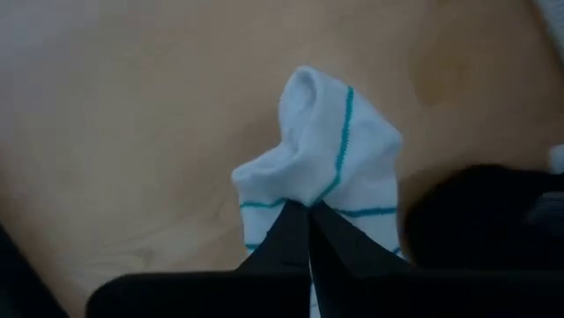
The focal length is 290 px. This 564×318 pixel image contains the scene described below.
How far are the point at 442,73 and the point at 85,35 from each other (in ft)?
0.621

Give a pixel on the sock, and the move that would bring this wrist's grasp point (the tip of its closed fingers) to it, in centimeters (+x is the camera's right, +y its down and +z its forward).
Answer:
(304,196), offset (-0.3, -0.6, -0.4)

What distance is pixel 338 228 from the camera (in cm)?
7.9

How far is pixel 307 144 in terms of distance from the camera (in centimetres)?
11.0

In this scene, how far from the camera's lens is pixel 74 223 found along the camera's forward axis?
0.144 metres

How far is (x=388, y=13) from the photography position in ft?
0.504

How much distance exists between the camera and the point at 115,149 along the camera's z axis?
5.71 inches

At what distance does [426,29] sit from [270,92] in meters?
0.093

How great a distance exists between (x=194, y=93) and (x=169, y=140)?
1.07 inches

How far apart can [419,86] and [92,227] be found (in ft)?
0.623

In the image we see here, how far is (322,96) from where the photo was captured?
116 millimetres

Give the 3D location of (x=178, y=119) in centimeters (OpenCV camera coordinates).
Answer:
(-5.5, -2.2, 14.7)

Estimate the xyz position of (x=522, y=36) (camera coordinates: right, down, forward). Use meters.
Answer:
(0.135, -0.071, 0.160)

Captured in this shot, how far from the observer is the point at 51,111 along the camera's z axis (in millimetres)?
141

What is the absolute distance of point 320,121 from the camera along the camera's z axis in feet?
0.372
